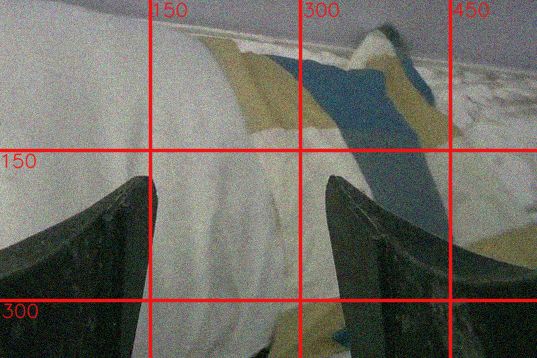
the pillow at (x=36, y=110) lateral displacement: 11 centimetres to the left
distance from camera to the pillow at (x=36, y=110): 22 centimetres
